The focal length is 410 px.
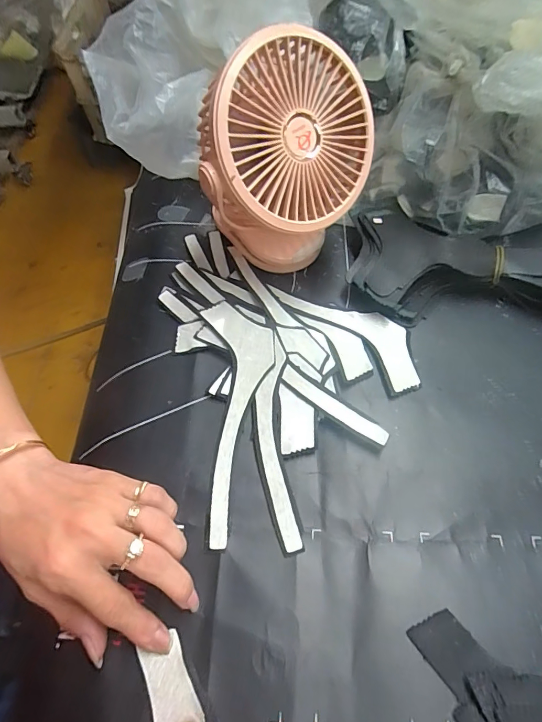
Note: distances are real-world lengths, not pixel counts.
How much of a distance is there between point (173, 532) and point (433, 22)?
438mm

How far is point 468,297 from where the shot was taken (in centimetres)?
36.0

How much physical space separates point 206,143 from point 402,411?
0.24 m

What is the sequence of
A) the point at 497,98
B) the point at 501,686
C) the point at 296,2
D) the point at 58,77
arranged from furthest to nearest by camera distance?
1. the point at 58,77
2. the point at 296,2
3. the point at 497,98
4. the point at 501,686

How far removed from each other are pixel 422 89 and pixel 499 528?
0.34m

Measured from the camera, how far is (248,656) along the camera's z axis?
23.8 centimetres

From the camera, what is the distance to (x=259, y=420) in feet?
0.99

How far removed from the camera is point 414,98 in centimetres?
34.9

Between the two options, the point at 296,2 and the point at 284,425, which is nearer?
the point at 284,425

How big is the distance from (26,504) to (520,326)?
1.277 ft

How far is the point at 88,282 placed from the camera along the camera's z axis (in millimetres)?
1337

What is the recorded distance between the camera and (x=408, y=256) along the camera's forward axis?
1.157 ft

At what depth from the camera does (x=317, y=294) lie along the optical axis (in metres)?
0.36

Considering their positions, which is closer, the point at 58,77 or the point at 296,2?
the point at 296,2

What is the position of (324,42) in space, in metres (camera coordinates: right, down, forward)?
(0.036, -0.216, 0.277)

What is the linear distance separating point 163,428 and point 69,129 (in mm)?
1687

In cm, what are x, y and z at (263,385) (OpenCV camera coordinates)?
(-0.6, 1.9, 31.3)

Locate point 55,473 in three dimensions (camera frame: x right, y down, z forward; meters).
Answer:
(-0.135, 0.071, 0.256)

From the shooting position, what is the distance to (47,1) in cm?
165.3

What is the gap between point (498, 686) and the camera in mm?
223

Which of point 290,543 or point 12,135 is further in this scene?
point 12,135

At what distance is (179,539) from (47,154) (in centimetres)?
183.4

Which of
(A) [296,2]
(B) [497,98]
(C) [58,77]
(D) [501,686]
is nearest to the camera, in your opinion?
(D) [501,686]
